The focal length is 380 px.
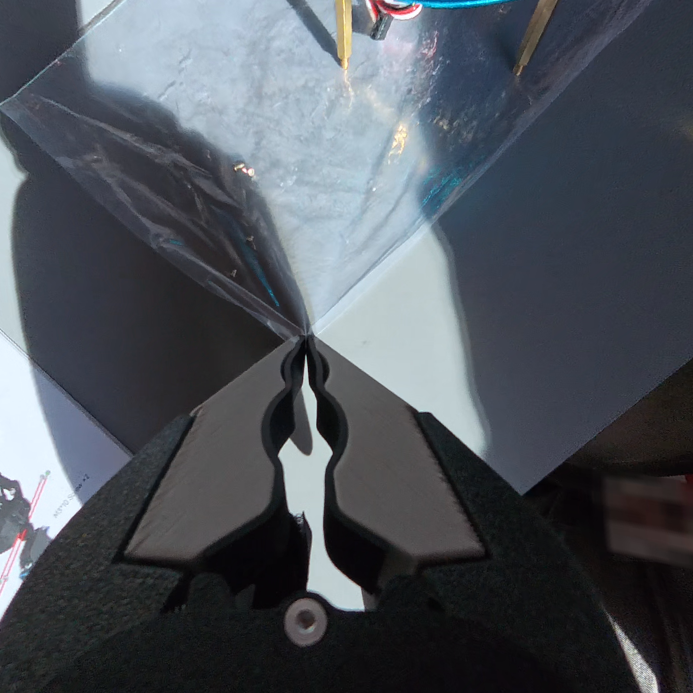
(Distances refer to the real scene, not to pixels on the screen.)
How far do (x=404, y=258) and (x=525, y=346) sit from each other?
0.058 m

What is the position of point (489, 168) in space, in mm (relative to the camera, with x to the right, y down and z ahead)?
(56, -71, 167)

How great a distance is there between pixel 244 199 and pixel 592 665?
0.577 ft

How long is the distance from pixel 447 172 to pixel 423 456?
12.9 cm

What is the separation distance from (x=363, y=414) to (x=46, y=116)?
210mm

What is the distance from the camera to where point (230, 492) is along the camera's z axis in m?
0.070

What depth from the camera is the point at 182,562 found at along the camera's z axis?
0.189ft

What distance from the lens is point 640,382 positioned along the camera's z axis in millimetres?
152

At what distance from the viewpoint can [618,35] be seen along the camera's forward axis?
175 millimetres

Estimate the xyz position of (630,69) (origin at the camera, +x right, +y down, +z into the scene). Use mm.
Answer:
(111, -108, 173)

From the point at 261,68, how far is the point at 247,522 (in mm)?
193

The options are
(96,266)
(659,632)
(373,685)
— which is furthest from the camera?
(659,632)

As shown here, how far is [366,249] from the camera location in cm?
16.2

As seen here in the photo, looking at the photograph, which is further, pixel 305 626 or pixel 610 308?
pixel 610 308

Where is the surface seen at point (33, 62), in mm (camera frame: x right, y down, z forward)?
(-153, -137, 181)

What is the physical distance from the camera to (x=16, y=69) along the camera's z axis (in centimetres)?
18.1

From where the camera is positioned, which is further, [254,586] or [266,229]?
[266,229]

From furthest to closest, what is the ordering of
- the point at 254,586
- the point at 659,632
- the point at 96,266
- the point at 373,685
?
the point at 659,632 → the point at 96,266 → the point at 254,586 → the point at 373,685

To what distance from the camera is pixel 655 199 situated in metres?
0.164

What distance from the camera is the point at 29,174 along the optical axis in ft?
0.562

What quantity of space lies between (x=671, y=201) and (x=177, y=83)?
212 millimetres

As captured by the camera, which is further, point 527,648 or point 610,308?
point 610,308

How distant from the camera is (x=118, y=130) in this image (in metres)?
0.174
